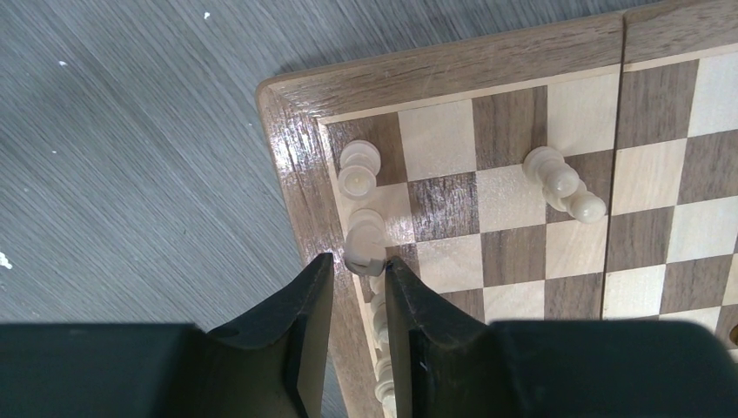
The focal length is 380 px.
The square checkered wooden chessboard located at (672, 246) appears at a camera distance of seventeen centimetres.
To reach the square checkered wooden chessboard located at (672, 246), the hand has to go right.
